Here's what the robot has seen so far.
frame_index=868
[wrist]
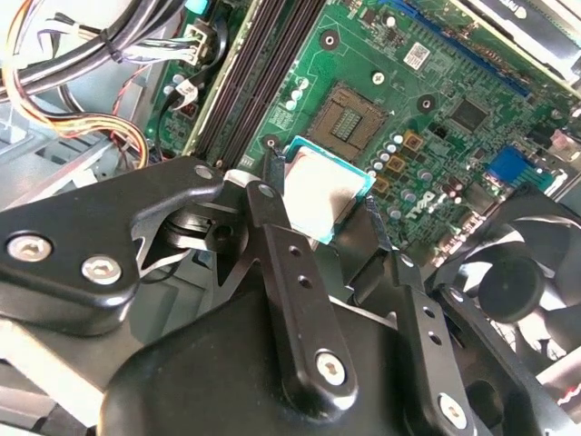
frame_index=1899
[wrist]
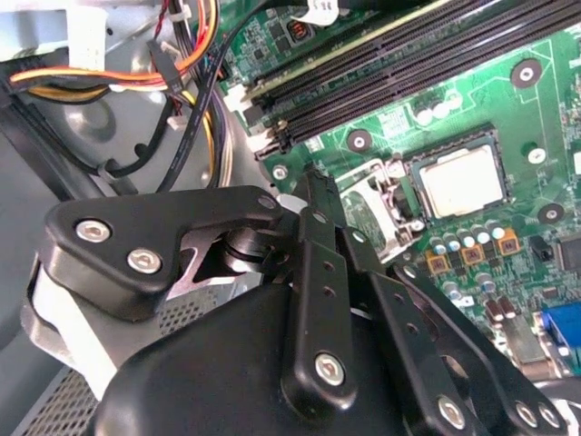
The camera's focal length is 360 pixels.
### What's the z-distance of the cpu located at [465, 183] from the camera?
17.3 centimeters.

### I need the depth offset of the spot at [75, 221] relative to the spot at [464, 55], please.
-7.5 centimeters.

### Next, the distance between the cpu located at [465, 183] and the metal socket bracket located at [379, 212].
4.3 centimeters.

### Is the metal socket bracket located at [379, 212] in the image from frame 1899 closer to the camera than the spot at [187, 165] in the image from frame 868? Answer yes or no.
No.

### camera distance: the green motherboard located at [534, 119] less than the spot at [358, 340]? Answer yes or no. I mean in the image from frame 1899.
No.

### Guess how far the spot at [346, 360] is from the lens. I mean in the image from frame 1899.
6.7 centimeters.

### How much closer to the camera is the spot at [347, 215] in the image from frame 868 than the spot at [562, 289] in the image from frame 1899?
5.2 centimeters.

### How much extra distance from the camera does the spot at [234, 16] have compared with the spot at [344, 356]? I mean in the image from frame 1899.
8.8 centimeters.

